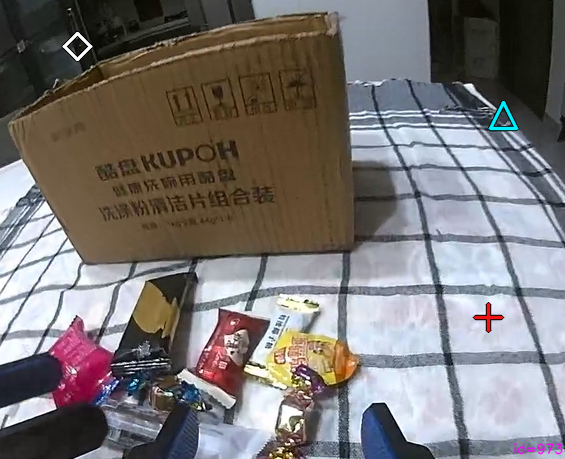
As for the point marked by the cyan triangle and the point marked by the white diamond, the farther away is the point marked by the white diamond.
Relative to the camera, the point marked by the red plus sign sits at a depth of 8.0 inches.
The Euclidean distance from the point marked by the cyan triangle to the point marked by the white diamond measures 64.8 inches.
